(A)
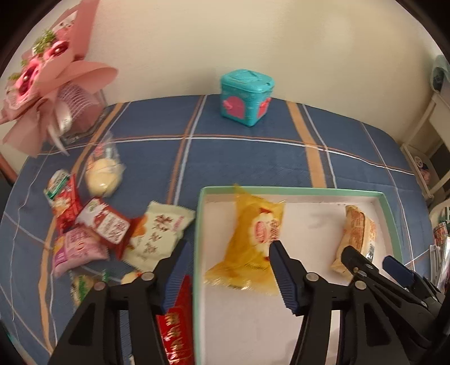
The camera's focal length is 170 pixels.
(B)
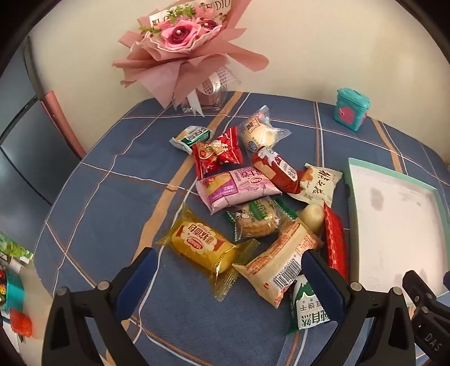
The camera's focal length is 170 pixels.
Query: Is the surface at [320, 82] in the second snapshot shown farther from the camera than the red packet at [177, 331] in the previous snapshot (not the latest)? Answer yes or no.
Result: Yes.
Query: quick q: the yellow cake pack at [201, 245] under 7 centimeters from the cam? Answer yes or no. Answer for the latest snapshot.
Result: No.
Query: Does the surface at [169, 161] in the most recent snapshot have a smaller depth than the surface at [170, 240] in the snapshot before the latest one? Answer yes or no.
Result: No.
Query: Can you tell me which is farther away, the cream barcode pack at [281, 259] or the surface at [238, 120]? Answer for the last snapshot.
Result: The surface at [238, 120].
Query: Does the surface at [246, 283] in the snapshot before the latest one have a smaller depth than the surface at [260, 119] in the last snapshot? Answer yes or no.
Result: Yes.
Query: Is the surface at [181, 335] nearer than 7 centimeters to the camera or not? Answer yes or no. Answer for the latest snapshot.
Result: No.
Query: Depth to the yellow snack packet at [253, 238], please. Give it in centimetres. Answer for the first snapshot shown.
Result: Around 14.6 centimeters.
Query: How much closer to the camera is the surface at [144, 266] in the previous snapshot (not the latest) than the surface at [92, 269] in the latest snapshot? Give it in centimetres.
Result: 4.4 centimeters.
